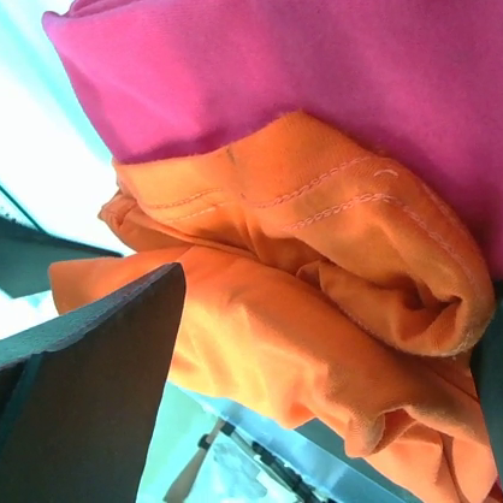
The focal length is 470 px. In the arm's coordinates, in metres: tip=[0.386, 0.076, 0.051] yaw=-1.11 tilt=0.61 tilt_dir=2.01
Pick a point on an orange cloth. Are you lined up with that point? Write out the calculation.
Orange cloth: at (338, 299)
Going straight down, the gripper lands at: (312, 259)
Gap right in the picture ≈ 0.015 m
Gap up in the picture ≈ 0.000 m
Picture right, in the arm's axes = (cos(yaw), sin(yaw)) = (cos(-1.11), sin(-1.11)) = (0.445, -0.896)
Picture up, in the arm's axes = (-sin(yaw), cos(yaw)) = (0.896, 0.445)
Move = gap right × picture right + gap up × picture up = 0.015 × (0.445, -0.896) + 0.000 × (0.896, 0.445) = (0.007, -0.013) m
New position = tip + move = (0.386, 0.076) + (0.007, -0.013) = (0.393, 0.063) m
Length of the move = √(0.007² + (-0.013)²) = 0.015 m
Lined up (within 0.02 m)? 0.015 < 0.02, so yes
